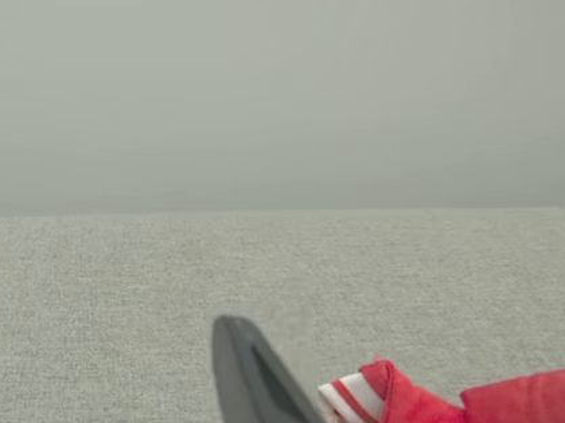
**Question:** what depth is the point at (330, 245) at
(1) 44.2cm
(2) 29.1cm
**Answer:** 1

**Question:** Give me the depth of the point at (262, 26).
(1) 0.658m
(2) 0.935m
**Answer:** 1

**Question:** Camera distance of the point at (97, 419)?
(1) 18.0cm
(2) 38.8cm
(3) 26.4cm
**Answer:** 3

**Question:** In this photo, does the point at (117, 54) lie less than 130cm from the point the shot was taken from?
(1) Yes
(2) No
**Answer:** 1

